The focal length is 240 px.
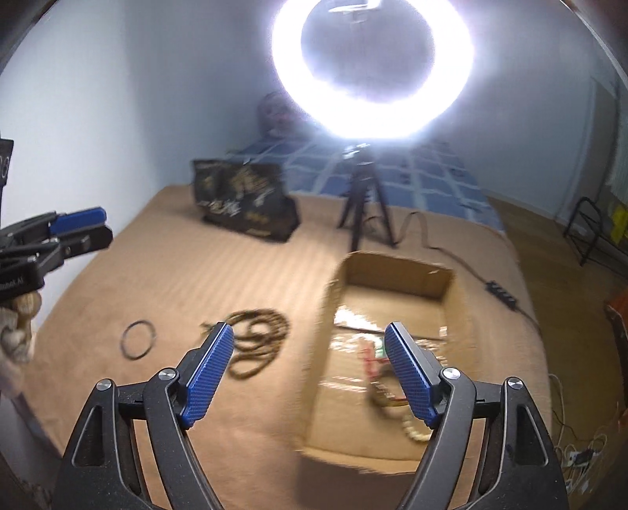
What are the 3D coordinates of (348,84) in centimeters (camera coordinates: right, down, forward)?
(5.3, -23.6, 25.8)

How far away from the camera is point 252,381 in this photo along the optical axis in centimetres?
26.1

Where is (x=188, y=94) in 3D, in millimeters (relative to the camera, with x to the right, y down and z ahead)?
(-407, -565, 600)

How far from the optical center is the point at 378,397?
0.224 meters

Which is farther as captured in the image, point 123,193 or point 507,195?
point 507,195

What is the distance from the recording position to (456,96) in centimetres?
19.6

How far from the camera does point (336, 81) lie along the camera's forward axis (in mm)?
261

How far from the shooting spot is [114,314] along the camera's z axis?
325mm

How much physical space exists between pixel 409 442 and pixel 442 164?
1.009 m

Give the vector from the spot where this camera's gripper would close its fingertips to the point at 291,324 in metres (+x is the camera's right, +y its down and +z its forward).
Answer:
(-0.025, 0.050, 0.193)

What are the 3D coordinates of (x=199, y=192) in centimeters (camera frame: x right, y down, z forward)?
(-24.2, -15.0, 47.9)

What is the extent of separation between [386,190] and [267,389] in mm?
581

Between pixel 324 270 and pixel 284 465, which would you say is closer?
pixel 284 465

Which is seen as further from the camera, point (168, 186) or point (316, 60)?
point (168, 186)

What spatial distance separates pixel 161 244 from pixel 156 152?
34.2 centimetres

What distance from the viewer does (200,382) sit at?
0.241 feet

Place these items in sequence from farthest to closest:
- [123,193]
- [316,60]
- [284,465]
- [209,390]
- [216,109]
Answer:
[216,109] → [123,193] → [316,60] → [284,465] → [209,390]

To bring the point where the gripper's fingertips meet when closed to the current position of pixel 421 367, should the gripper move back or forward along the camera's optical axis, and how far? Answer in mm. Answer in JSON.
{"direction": "back", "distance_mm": 53}

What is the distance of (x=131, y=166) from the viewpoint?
0.504 metres

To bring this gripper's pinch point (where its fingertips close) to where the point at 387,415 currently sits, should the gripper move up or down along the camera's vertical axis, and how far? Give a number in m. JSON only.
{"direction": "down", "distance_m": 0.134}

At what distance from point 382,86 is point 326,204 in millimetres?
329

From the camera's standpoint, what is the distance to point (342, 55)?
0.232 m

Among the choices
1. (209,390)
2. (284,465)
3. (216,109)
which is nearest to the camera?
(209,390)

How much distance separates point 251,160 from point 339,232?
0.594 metres

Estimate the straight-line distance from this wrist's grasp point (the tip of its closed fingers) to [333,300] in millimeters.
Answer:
174

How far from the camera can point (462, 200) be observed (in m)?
0.609

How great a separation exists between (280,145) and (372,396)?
3.358 ft
